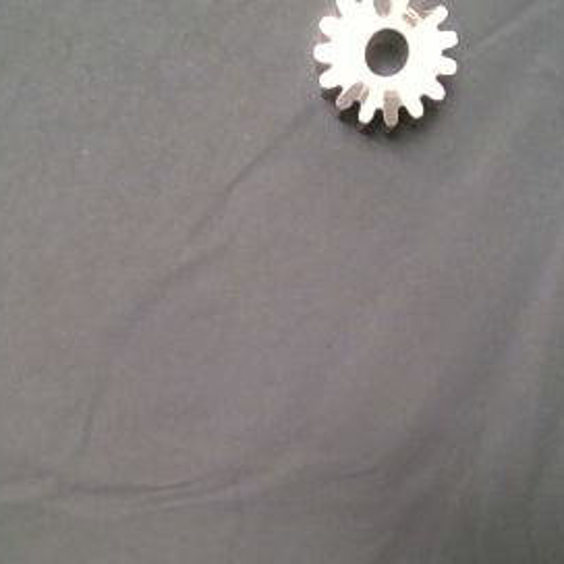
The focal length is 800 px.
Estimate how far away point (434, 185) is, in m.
0.324
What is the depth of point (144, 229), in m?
0.332
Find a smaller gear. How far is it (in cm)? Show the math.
Position in the image: (382, 50)
Endpoints: (339, 90), (439, 6)
Apparent size = sqrt((439 - 339)^2 + (90 - 6)^2) = 131 px
True size ≈ 4.7 cm
Depth = focal length * true size / apparent size = 800 * 4.7 / 131 = 28.7 cm
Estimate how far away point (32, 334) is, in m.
0.343
